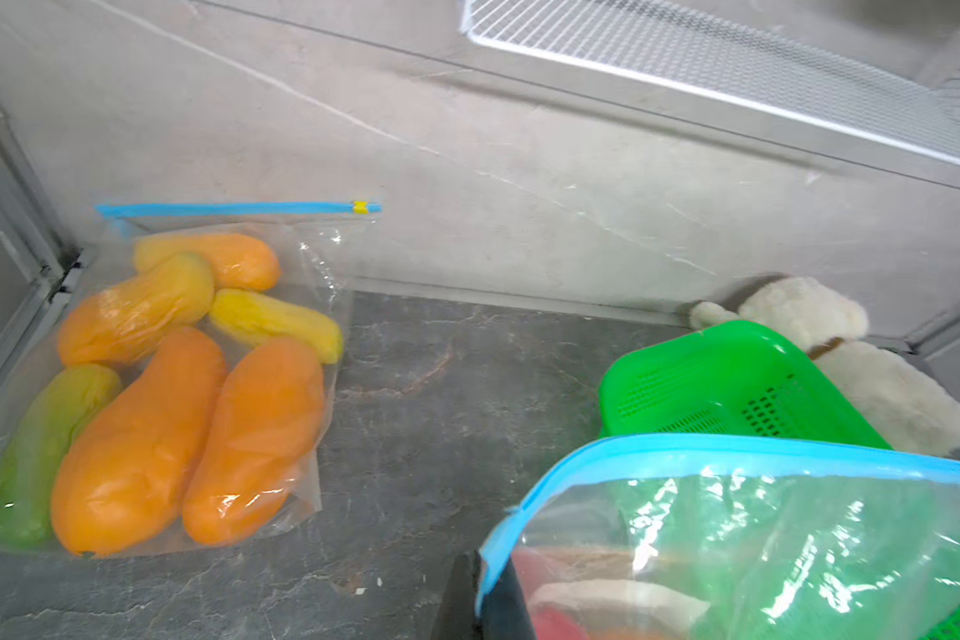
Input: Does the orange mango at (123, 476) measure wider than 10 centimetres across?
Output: no
